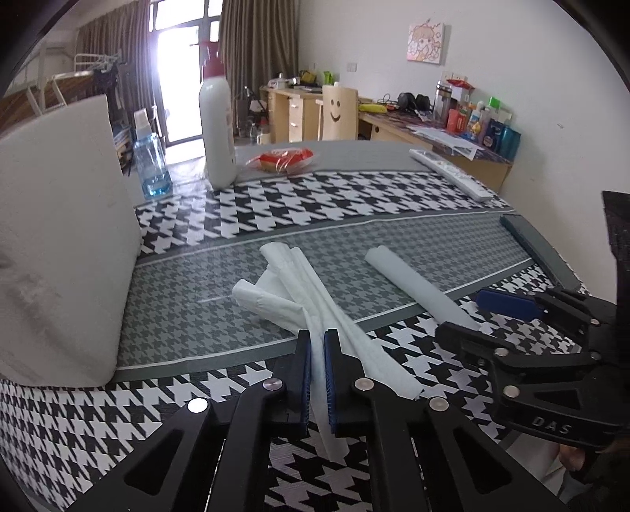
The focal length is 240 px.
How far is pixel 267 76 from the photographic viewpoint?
8.390 ft

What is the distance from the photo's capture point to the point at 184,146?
109.48 inches

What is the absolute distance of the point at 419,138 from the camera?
598mm

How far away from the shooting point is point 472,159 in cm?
59.2

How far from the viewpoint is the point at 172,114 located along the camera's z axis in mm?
2557

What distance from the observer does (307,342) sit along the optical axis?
0.106 metres

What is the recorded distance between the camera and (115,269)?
14.3 centimetres

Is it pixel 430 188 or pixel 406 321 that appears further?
pixel 430 188

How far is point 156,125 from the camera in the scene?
226.5cm

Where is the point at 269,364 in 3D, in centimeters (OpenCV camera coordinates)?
(-2.8, 5.4, 13.8)

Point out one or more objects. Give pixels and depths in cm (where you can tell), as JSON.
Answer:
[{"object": "houndstooth table mat", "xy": [315, 196], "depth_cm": 27.6}, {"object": "crumpled white cloth", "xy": [291, 284], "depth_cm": 16.0}, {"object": "large white foam block", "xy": [59, 236]}, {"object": "strip", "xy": [414, 284], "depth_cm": 17.9}]

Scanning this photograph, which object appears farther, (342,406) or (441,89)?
(441,89)

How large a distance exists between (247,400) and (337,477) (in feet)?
0.256

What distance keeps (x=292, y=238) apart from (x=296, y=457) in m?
0.175

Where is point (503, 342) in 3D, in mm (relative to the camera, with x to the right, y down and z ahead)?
(99, 36, 98)

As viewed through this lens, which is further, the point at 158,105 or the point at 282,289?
the point at 158,105

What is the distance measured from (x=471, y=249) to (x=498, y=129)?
0.983 metres
